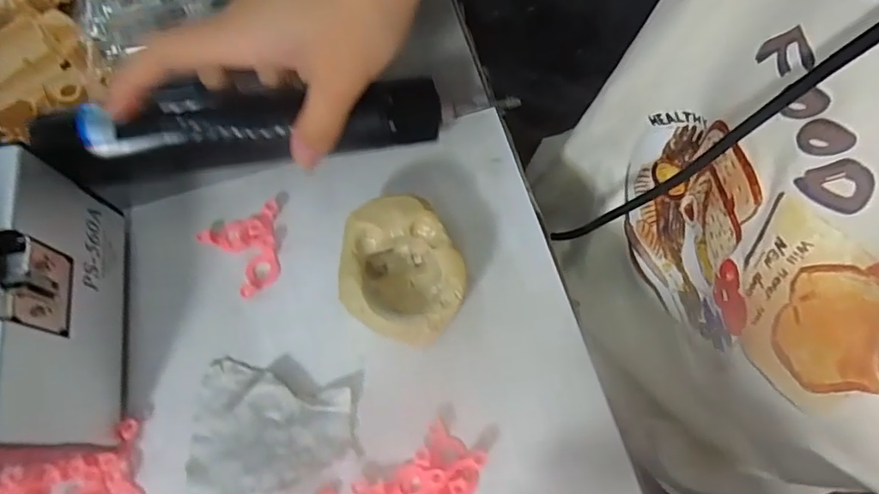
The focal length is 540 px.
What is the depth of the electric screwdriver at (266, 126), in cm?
27.2
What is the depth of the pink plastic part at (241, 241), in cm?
28.6
